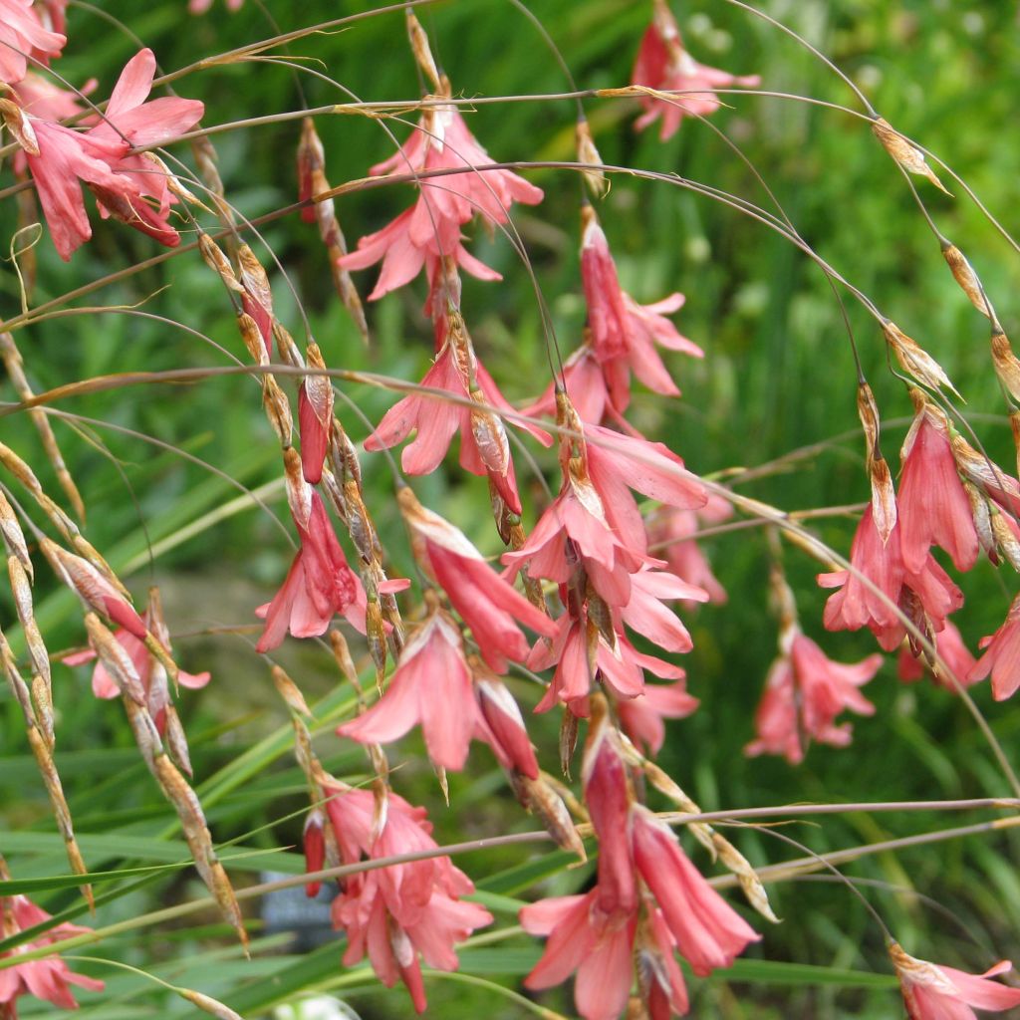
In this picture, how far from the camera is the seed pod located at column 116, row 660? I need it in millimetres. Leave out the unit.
325

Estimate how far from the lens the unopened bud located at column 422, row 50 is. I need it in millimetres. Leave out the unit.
393

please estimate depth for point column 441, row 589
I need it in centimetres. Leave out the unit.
31.5

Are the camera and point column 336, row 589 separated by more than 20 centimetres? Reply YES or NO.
YES

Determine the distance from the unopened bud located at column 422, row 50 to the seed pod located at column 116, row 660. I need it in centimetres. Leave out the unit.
14.5

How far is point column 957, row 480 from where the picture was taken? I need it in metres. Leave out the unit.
0.349

